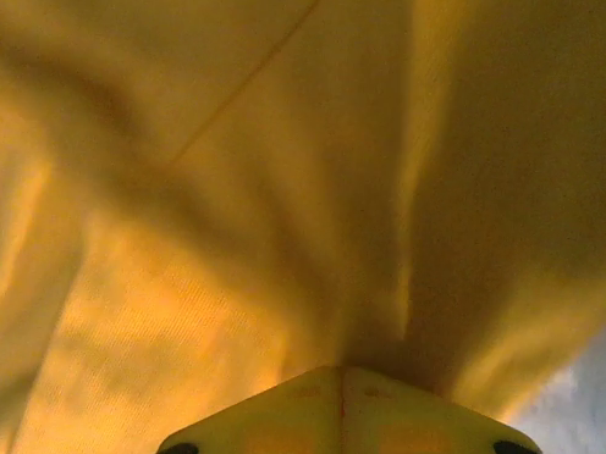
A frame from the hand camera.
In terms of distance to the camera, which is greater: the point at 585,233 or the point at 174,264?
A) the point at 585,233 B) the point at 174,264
B)
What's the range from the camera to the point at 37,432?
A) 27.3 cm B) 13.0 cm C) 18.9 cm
B)
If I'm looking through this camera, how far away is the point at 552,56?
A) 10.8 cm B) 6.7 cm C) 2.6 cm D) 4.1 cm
B)
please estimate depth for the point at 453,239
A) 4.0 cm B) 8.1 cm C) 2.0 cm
B)
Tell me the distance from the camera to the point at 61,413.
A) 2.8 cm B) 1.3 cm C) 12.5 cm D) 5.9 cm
C)
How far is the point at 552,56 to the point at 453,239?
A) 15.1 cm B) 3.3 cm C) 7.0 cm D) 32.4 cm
B)
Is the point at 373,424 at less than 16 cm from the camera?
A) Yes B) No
A)
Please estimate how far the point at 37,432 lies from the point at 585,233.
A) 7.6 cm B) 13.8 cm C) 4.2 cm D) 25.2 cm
B)
